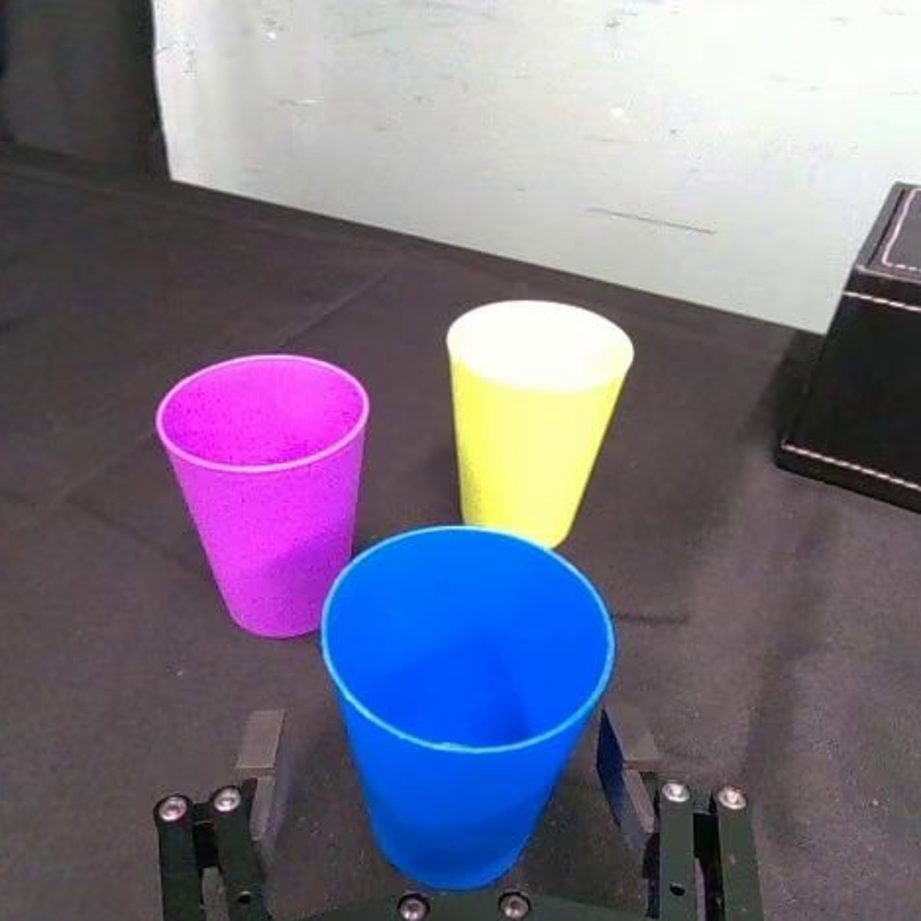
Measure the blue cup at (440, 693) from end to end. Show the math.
Actual size: about 8.5 cm
Endpoints: (371, 828), (521, 538)
Size in pixels = sqrt((521 - 371)^2 + (828 - 538)^2) = 326 px
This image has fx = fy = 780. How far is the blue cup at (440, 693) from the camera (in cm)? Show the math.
Distance from the camera = focal length * actual size / size in pixels = 780 * 8.5 / 326 = 20.3 cm
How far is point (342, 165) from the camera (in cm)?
88.2
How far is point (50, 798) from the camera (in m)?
0.224
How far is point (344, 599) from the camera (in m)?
0.181
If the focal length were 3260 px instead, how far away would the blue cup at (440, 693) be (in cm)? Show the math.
Distance from the camera = focal length * actual size / size in pixels = 3260 * 8.5 / 326 = 85.0 cm
